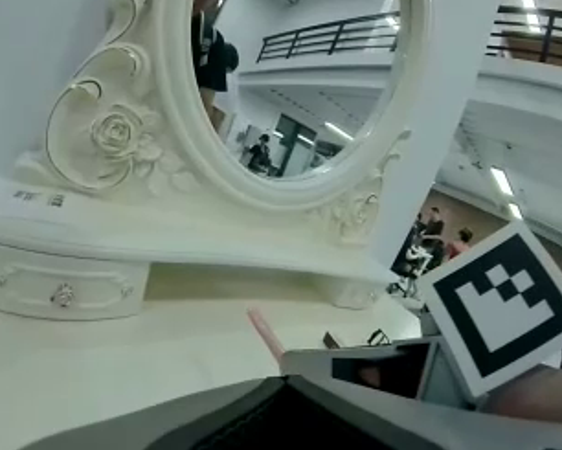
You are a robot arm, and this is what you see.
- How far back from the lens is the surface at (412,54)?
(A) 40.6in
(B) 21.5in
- (B)
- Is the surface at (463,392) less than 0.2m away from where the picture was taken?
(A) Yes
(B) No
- (A)
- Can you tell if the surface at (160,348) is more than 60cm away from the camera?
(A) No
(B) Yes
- (A)
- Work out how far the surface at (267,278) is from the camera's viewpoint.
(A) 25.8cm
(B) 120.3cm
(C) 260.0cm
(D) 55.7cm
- (D)
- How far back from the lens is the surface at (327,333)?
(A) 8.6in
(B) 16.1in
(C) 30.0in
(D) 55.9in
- (B)
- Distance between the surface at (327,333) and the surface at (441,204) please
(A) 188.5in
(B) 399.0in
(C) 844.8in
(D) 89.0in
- (A)
